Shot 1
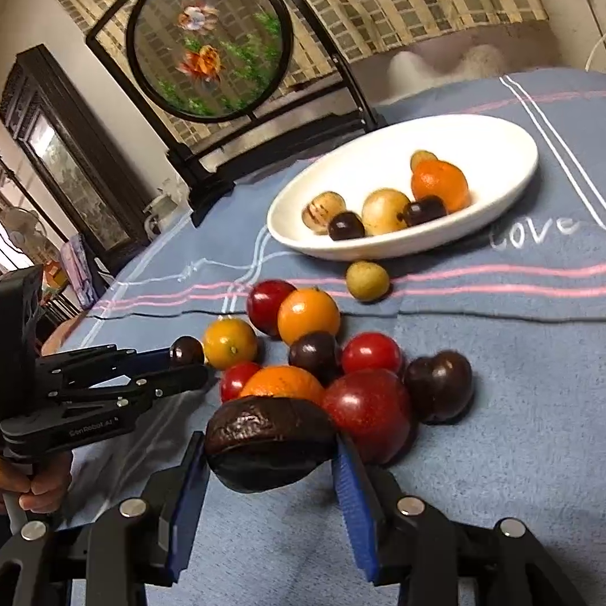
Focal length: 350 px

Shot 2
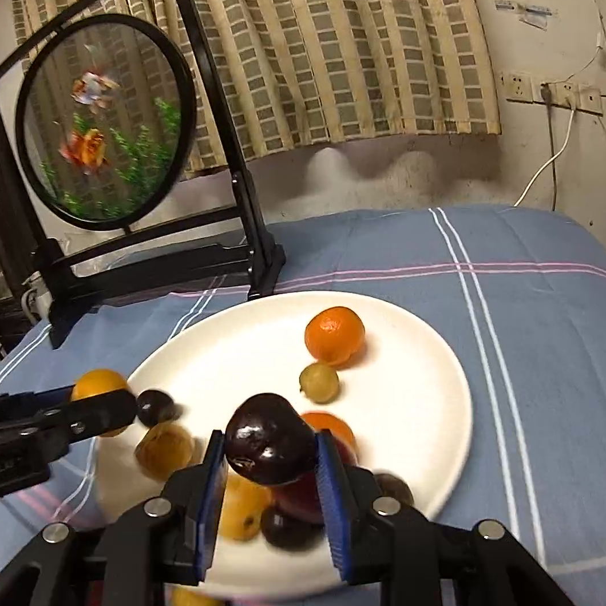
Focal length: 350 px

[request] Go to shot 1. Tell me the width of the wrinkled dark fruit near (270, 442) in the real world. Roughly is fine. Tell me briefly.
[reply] Close to 4 cm.
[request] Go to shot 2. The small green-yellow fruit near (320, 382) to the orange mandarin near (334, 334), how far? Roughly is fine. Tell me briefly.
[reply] 4 cm or so.
